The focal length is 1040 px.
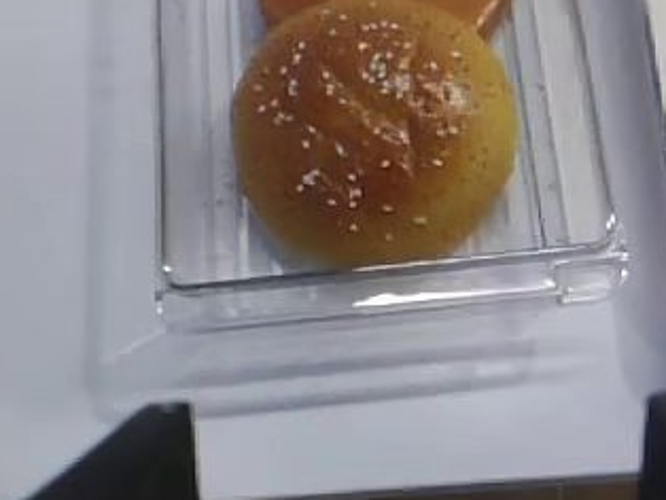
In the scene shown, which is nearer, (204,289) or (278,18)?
(204,289)

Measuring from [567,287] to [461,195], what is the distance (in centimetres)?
5.0

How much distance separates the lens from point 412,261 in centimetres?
32.3

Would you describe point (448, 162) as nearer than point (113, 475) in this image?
No

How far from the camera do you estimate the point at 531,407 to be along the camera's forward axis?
0.321 meters

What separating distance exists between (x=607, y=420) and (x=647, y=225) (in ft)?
0.221

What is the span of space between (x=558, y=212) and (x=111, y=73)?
0.545 ft

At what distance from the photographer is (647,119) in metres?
0.350

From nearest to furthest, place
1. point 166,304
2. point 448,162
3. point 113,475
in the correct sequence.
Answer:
1. point 113,475
2. point 448,162
3. point 166,304

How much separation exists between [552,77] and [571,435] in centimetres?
12.6

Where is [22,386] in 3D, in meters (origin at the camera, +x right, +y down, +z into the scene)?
(-0.099, 0.044, 0.342)

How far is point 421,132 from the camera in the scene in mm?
313

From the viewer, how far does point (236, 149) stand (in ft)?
1.104

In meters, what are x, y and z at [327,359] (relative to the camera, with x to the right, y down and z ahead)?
(-0.002, 0.035, 0.334)

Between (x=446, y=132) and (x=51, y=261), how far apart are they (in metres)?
0.141

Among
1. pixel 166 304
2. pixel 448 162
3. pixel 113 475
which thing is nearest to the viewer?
pixel 113 475

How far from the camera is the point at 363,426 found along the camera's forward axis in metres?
0.325

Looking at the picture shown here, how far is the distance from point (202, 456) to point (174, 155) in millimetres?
105

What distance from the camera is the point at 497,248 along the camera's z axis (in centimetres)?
33.9

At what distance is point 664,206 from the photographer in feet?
1.110

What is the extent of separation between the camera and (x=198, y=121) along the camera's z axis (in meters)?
0.368

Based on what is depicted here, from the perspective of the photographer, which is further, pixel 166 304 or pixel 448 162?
pixel 166 304

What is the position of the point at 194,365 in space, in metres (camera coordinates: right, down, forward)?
(-0.045, 0.037, 0.338)
